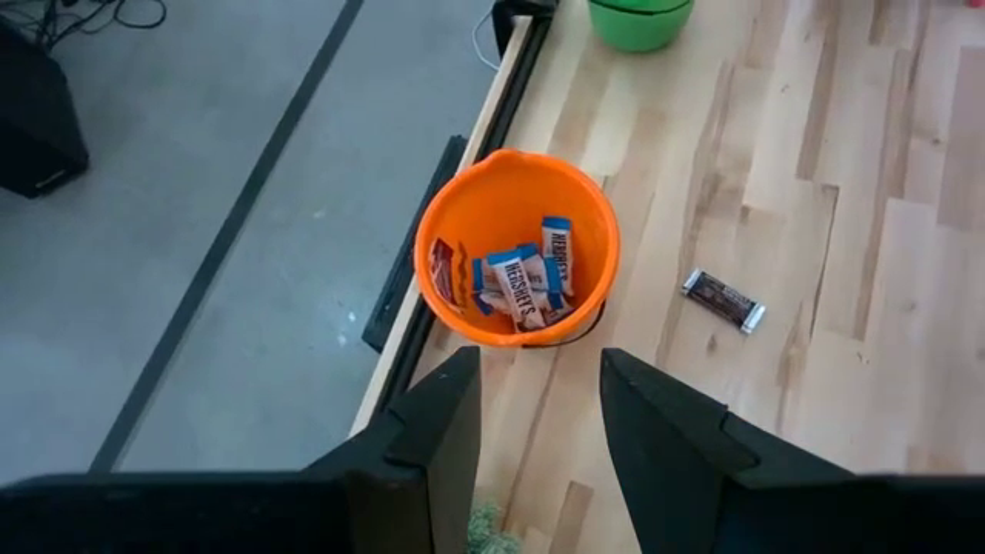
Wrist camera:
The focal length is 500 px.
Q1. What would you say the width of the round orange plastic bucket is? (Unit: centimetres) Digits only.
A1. 16.9

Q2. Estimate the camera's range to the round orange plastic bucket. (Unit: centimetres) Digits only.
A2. 47.9

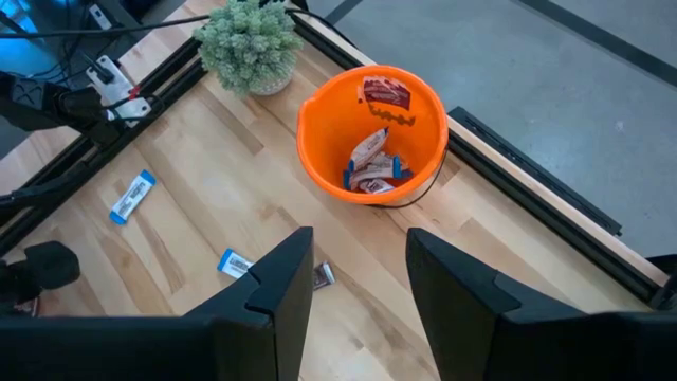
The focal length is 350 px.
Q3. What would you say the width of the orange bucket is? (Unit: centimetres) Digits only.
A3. 16.8

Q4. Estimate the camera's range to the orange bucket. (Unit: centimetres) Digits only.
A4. 46.0

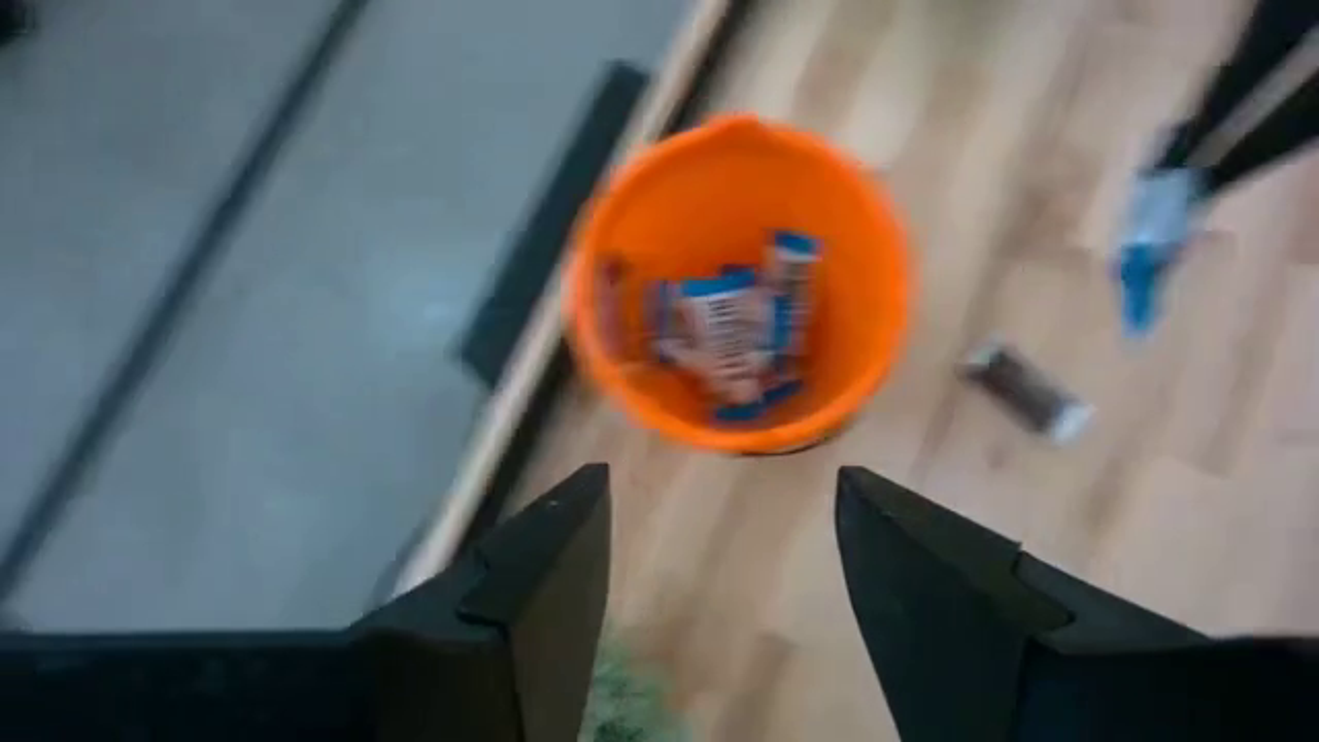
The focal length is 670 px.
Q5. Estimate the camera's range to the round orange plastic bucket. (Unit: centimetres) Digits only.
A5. 37.5

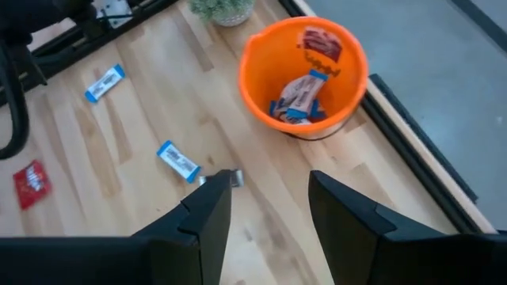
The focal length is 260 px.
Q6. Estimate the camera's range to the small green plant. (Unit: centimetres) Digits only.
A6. 46.1

